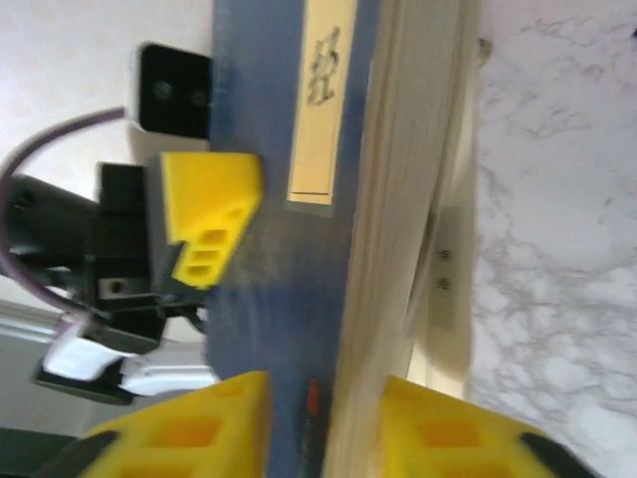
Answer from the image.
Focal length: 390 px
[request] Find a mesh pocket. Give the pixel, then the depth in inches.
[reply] No mesh pocket in this image.
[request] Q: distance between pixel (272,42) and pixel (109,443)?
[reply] 4.4 inches.
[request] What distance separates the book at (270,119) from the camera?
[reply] 4.8 inches.
